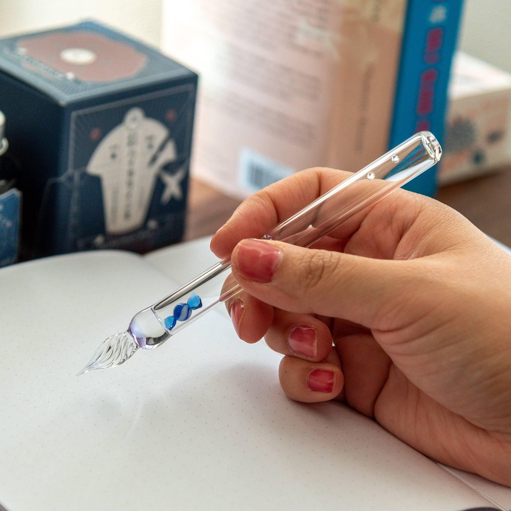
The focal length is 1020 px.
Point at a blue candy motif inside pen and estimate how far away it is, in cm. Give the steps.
Location: (183, 311)
Edges: (165, 326), (199, 297)
Size in the image = sqrt((199 - 165)**2 + (326 - 297)**2) = 45 px
True size ~ 1.6 cm
Depth = focal length * true size / size in the image = 1020 * 1.6 / 45 = 36.3 cm
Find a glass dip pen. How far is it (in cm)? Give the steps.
Location: (287, 231)
Edges: (80, 371), (436, 141)
Size in the image = sqrt((436 - 80)**2 + (371 - 141)**2) = 424 px
True size ~ 14.9 cm
Depth = focal length * true size / size in the image = 1020 * 14.9 / 424 = 35.8 cm
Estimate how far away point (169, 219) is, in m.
0.49
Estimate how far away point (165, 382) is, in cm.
35.8
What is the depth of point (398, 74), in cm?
47.7
